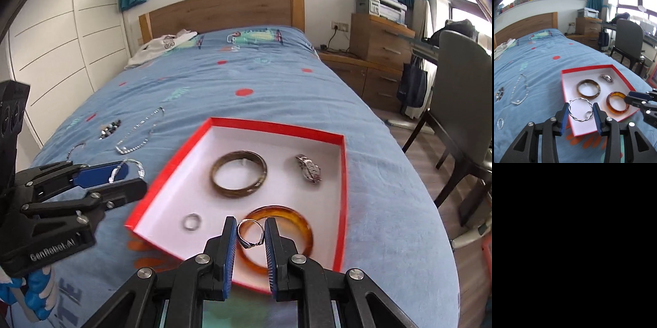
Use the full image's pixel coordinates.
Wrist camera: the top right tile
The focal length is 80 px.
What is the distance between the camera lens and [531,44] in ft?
2.413

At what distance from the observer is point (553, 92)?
233mm

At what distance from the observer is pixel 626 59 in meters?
1.447

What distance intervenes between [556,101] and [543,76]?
0.425 ft

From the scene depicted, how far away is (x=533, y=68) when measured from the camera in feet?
1.104

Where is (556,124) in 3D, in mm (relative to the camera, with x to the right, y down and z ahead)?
(-22, 47, 73)

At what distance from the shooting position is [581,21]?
4.195 feet

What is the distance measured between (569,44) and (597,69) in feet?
1.528

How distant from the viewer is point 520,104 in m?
0.189

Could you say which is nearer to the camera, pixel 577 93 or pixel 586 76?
pixel 577 93

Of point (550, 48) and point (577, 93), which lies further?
point (550, 48)

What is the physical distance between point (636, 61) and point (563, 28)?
1.602 metres

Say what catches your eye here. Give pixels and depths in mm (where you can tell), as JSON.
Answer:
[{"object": "twisted silver hoop", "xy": [580, 109]}, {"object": "silver chain necklace", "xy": [519, 90]}, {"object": "red box", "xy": [586, 69], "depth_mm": 273}, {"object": "blue bedspread", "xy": [538, 56], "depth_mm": 444}]

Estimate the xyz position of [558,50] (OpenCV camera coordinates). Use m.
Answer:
(-0.119, -0.212, 0.495)

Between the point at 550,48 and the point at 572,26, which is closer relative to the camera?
the point at 550,48

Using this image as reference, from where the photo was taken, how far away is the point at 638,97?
4.89 inches

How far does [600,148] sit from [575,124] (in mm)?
85

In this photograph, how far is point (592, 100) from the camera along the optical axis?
211 mm
